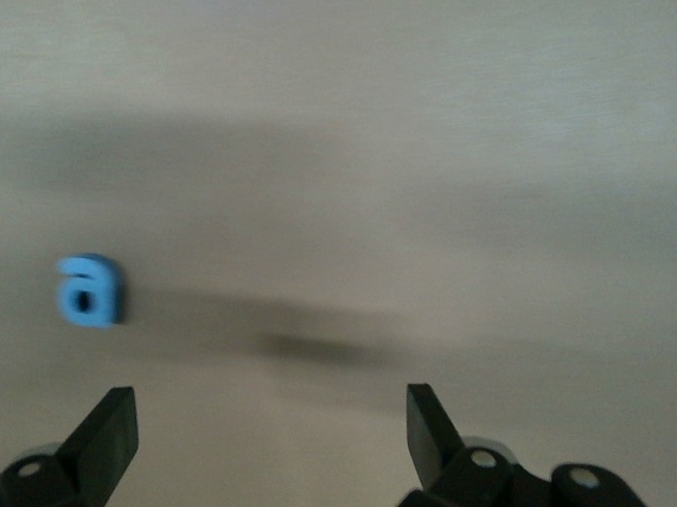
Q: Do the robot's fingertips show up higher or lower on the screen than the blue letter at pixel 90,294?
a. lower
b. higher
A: a.
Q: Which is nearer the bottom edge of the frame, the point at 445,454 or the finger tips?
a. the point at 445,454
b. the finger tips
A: a.
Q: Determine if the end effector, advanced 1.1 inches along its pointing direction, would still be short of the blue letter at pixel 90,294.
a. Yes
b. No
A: a.
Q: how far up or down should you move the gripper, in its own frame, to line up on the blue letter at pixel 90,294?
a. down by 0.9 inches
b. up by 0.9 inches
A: b.
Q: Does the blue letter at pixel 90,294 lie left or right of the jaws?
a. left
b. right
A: a.
